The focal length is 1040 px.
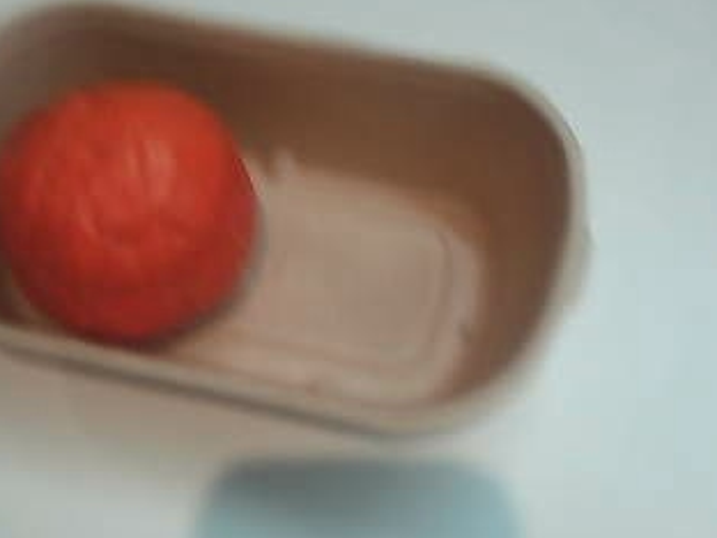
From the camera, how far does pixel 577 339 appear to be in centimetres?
32.1

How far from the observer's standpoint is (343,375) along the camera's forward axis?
318 mm

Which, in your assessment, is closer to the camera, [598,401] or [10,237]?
[10,237]

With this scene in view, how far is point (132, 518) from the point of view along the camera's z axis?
0.993 ft

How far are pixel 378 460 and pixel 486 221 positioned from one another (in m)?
0.080

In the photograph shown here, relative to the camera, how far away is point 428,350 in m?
0.320

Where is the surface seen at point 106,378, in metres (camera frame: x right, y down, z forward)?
(-0.079, 0.034, 0.321)

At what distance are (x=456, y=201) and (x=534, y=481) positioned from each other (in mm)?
90

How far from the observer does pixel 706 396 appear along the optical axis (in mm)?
312

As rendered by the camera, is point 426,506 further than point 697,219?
No

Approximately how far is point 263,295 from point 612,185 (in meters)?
0.116

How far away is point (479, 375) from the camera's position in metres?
0.291

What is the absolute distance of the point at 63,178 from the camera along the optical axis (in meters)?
0.266

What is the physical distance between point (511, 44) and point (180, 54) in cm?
11.5

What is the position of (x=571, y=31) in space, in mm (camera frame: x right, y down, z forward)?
(71, -79, 367)

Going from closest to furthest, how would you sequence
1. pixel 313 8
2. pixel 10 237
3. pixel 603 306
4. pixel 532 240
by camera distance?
pixel 10 237, pixel 532 240, pixel 603 306, pixel 313 8

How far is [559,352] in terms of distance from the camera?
0.319 m

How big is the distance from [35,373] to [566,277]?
6.52 inches

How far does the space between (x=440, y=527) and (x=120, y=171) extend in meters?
0.134

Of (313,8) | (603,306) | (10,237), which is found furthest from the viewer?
(313,8)

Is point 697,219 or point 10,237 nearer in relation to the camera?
point 10,237

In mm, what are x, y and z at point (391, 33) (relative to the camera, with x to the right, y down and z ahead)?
(11, -81, 370)

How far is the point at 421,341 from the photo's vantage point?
32.1cm
